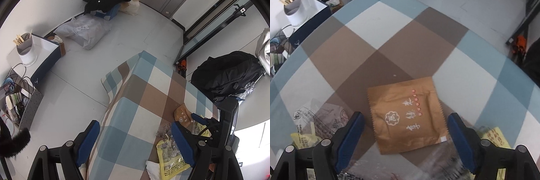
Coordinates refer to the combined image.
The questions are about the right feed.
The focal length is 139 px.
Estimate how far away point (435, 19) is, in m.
0.166
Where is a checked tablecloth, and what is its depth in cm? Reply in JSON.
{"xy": [381, 29], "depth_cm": 15.5}
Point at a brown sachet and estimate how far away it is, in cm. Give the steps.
Location: (407, 116)
Opposite edges: (372, 122), (442, 109)
Size in the image = √((442 - 372)² + (122 - 109)²) = 71 px
Actual size ≈ 6.4 cm
Distance = focal length × actual size / size in the image = 139 × 6.4 / 71 = 12.5 cm
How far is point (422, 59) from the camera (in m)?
0.142
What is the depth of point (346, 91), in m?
0.125
